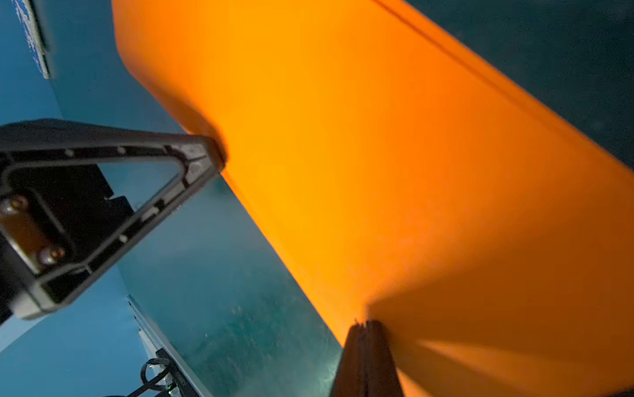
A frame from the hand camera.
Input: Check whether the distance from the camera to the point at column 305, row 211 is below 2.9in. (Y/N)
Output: N
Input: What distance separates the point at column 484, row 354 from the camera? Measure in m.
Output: ~0.069m
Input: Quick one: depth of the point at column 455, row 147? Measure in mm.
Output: ~56mm
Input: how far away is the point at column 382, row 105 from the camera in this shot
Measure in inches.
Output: ~2.6in
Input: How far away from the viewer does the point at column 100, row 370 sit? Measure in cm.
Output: ~66.6cm
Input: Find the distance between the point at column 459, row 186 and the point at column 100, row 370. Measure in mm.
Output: ~805mm
